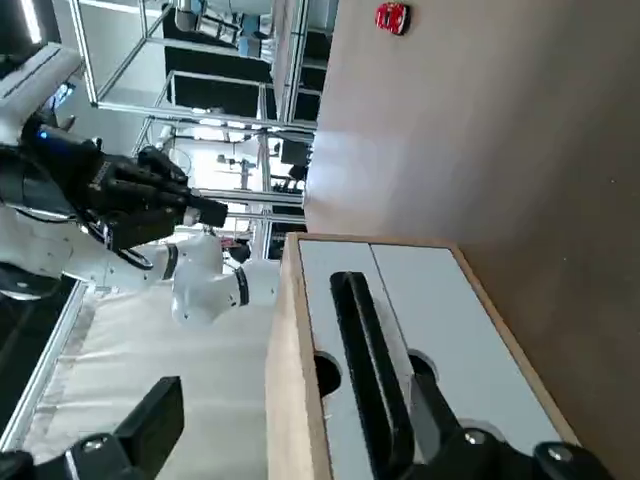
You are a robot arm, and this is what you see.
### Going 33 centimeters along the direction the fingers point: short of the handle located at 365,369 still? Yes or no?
No

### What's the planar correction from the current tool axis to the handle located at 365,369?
4.1 centimeters to the right, then 5.8 centimeters down

